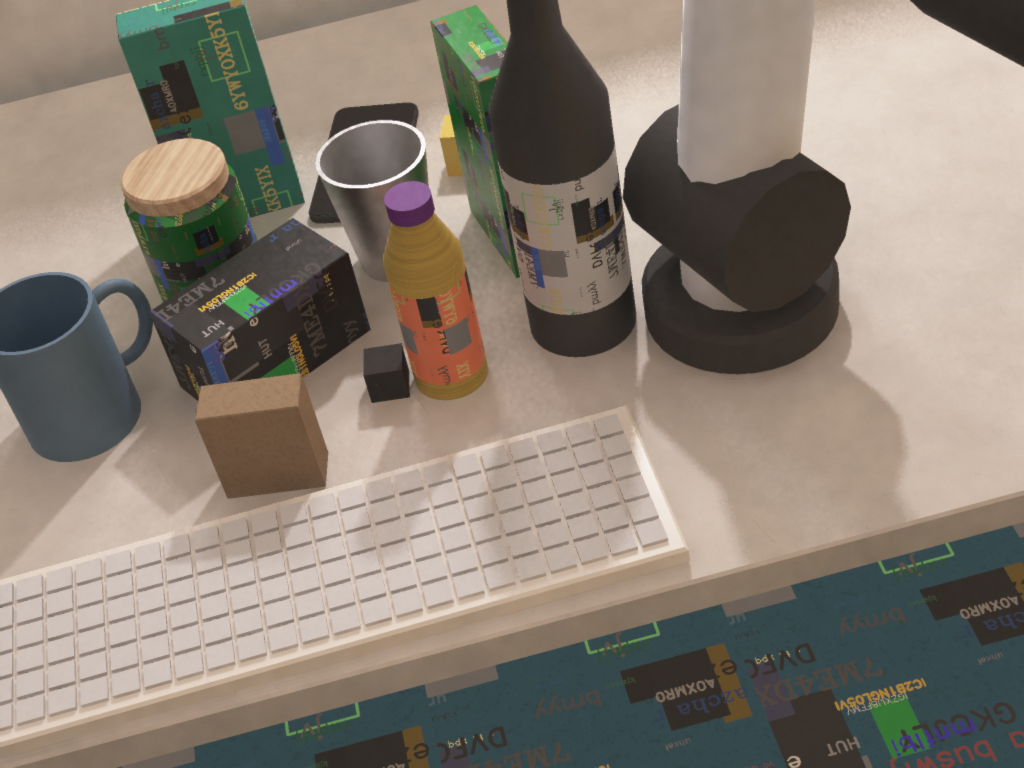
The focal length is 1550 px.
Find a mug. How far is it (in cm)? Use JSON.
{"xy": [72, 372], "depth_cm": 102.8}
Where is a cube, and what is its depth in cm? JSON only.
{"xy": [386, 373], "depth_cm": 105.5}
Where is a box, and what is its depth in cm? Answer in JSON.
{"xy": [262, 436], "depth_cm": 98.8}
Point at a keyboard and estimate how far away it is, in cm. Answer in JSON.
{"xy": [328, 577], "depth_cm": 94.5}
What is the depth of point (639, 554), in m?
0.926
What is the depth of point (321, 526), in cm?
97.6
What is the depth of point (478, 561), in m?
0.940
